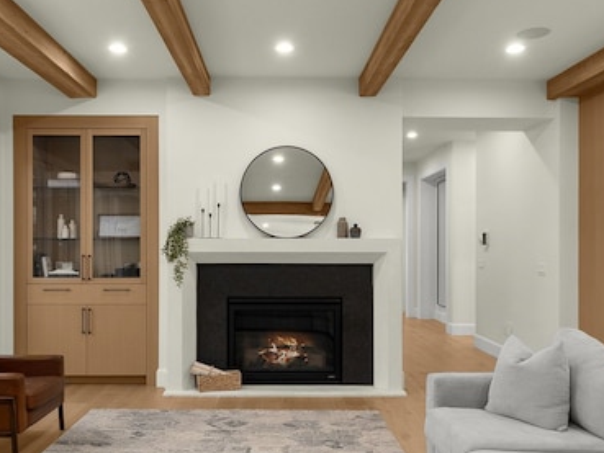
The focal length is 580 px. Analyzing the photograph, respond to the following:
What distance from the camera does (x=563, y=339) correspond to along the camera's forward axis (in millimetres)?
2960

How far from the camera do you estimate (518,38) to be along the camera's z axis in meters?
4.34

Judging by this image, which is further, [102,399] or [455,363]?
[455,363]

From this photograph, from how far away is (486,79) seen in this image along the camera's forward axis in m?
5.39

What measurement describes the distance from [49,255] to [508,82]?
4.52 m

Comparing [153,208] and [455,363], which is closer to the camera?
[153,208]

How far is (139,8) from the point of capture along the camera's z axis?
3.75m

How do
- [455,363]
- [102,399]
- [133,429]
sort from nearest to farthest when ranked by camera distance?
[133,429] < [102,399] < [455,363]

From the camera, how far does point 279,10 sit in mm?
3778

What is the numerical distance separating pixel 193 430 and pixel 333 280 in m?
1.91

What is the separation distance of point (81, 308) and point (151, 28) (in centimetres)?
262

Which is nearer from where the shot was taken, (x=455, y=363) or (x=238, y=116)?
(x=238, y=116)

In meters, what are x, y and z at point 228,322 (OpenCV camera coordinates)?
(-0.67, 0.88, 5.23)

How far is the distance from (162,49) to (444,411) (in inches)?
131

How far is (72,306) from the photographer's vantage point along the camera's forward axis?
17.2 ft

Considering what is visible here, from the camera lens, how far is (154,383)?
17.2 feet

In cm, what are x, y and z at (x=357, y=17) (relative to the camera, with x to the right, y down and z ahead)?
(36, -137, 389)

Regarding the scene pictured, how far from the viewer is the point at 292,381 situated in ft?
17.0

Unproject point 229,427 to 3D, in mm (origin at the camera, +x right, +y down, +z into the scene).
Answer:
(-510, 1423, 4032)

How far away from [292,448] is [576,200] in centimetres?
355

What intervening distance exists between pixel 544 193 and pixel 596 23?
1.98m

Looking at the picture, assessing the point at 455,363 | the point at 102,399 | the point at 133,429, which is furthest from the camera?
the point at 455,363

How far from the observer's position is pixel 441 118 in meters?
5.40
